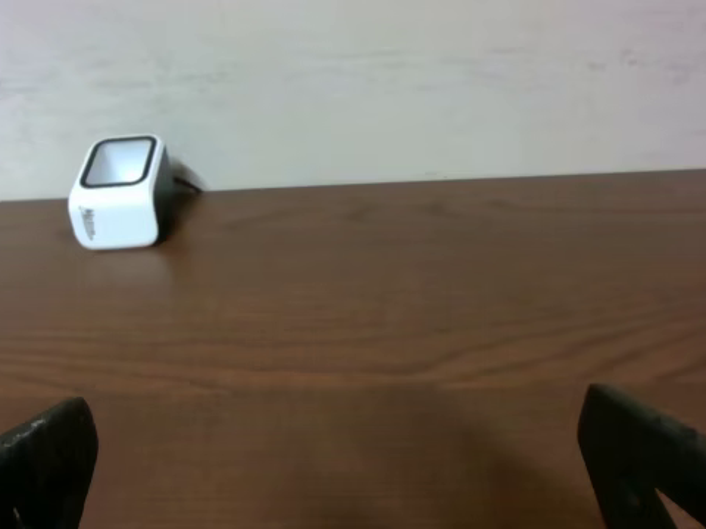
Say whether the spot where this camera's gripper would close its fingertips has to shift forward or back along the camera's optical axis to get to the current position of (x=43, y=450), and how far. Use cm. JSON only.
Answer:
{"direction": "back", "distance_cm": 2.0}

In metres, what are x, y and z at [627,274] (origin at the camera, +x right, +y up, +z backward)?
(0.233, -0.008, -0.418)

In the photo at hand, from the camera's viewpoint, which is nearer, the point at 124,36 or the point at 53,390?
the point at 53,390

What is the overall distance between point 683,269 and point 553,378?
194mm

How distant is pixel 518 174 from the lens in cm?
60.1

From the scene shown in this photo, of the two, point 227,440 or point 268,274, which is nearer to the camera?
point 227,440

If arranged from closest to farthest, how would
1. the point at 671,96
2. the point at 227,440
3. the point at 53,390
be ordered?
the point at 227,440, the point at 53,390, the point at 671,96

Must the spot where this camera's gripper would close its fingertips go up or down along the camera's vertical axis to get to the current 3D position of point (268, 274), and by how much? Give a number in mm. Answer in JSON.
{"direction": "up", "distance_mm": 26}

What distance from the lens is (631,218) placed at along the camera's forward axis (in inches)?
19.76

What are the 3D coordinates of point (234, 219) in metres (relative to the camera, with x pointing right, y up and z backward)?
(-0.135, 0.051, -0.536)

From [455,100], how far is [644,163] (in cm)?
25.0

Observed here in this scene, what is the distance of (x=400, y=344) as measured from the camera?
1.150 ft

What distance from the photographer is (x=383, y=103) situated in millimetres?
554

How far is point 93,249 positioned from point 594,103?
1.905 feet

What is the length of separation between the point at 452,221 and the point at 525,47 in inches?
8.20

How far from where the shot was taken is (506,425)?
28.9 cm

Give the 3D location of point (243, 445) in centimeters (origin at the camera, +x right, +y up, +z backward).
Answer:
(-6.5, -10.8, -28.1)

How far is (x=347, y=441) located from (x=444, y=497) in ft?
0.20

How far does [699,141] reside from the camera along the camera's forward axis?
1.914 ft

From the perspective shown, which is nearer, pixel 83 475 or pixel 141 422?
pixel 83 475

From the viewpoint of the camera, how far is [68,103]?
0.55 metres

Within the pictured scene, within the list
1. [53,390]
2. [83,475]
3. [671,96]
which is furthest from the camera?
[671,96]

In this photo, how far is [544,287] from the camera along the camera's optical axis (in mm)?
405

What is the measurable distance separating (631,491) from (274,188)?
0.56 m

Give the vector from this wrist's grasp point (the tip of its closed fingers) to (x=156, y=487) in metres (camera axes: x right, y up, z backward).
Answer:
(-0.104, -0.090, -0.164)

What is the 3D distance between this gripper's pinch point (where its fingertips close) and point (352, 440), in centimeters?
20.0

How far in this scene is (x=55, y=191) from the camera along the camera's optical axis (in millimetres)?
607
